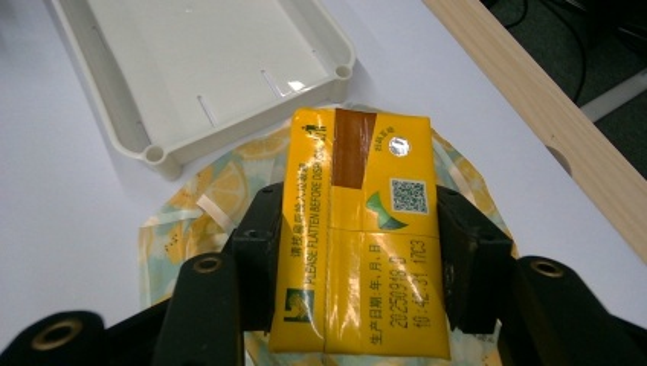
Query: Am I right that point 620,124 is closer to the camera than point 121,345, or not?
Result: no
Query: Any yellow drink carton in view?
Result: yes
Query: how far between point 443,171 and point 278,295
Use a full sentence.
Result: The distance separating point 443,171 and point 278,295 is roughly 19.8 cm.
